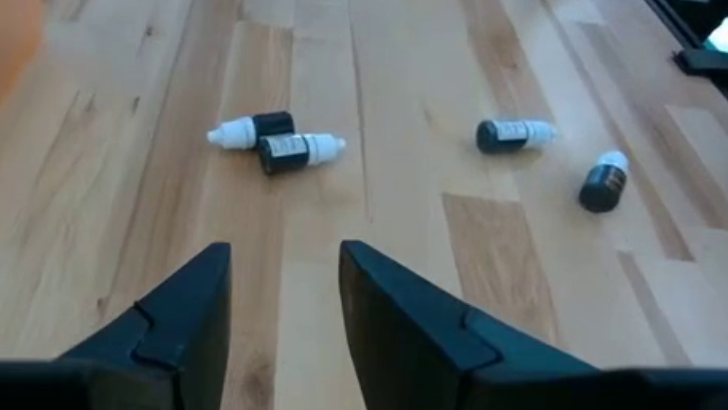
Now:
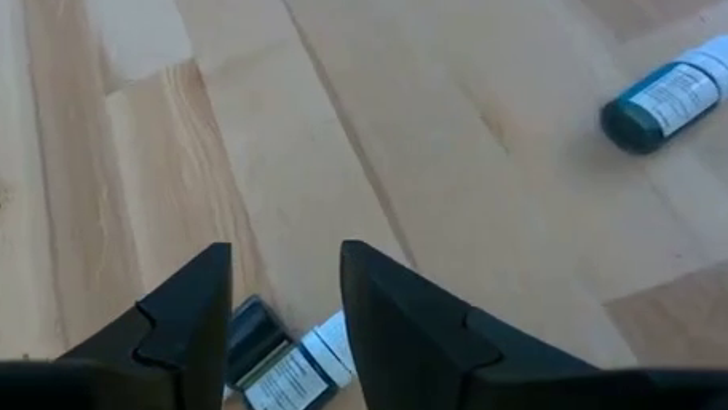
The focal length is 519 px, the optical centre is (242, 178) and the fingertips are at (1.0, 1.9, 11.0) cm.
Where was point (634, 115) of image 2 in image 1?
[490, 128]
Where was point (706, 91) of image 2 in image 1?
[523, 133]
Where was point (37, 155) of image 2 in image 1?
[183, 26]
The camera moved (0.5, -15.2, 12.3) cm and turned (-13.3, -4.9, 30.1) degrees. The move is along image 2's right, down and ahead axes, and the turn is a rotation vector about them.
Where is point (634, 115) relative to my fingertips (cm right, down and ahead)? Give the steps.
Same point in image 1: (490, 128)
Lens distortion: small
Corrected for the turn = (490, 128) rotated by (13.3, 4.9, -30.1) degrees = (468, -147)
Parallax in y = -147 - 115 = -262 px
Pixels from centre = -147 - 178 = -325 px
Depth = (focal length · move down - pixels from centre · move ahead) / parallax = (519 · (-15.2) - (-325) · 12.3) / (-262) = (-7888.8 - (-3997.5)) / (-262) = -3891.3 / (-262) = 14.9 cm
Right of the camera = (x - centre x) · depth / focal length = (634 - 242) · 14.9 / 519 = 11.3 cm
Down from the camera = (y - centre y) · depth / focal length = (115 - 178) · 14.9 / 519 = -1.8 cm
Offset = (right, down, depth) - fingertips = (11.3, -1.8, 14.9) - (1.0, 1.9, 11.0) = (10.3, -3.7, 3.9) cm
Between the fingers? no
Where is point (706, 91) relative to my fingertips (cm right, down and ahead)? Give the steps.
Same point in image 1: (523, 133)
Lens distortion: small
Corrected for the turn = (523, 133) rotated by (13.3, 4.9, -30.1) degrees = (505, -164)
Parallax in y = -164 - 91 = -255 px
Pixels from centre = -164 - 178 = -342 px
Depth = (focal length · move down - pixels from centre · move ahead) / parallax = (519 · (-15.2) - (-342) · 12.3) / (-255) = (-7888.8 - (-4206.6)) / (-255) = -3682.2 / (-255) = 14.4 cm
Right of the camera = (x - centre x) · depth / focal length = (706 - 242) · 14.4 / 519 = 12.9 cm
Down from the camera = (y - centre y) · depth / focal length = (91 - 178) · 14.4 / 519 = -2.4 cm
Offset = (right, down, depth) - fingertips = (12.9, -2.4, 14.4) - (1.0, 1.9, 11.0) = (11.9, -4.3, 3.4) cm
Between the fingers? no
